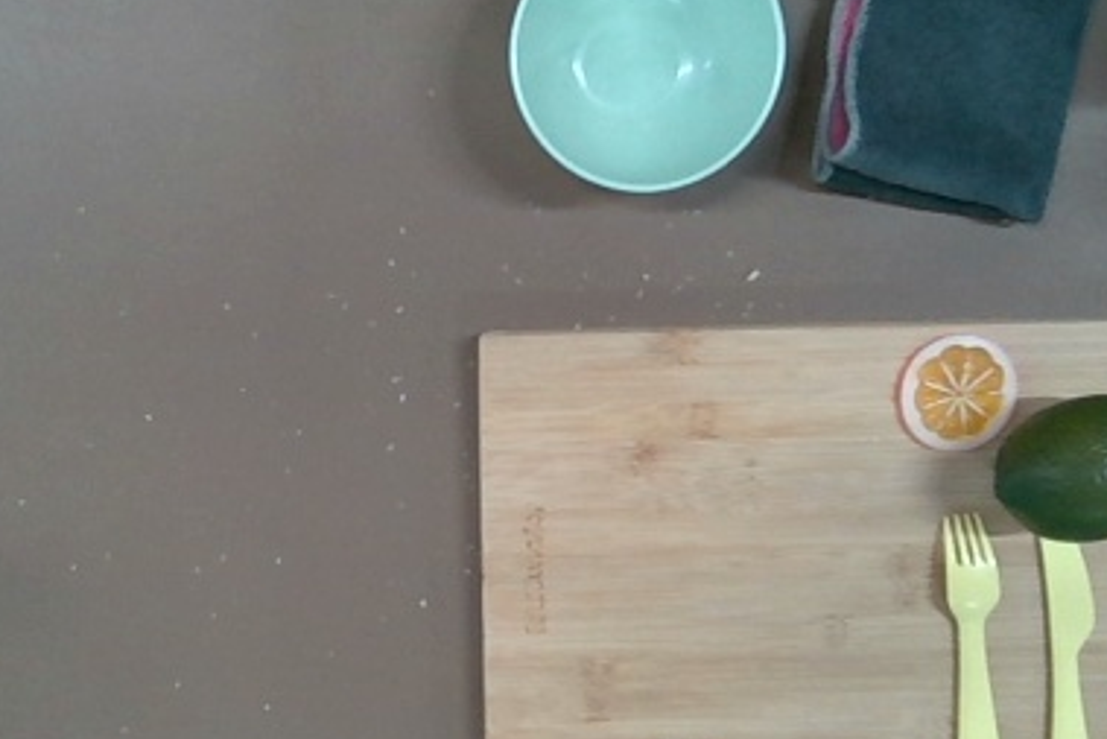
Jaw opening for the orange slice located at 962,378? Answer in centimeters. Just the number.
5.5
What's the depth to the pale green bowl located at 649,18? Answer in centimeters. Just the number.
52.2
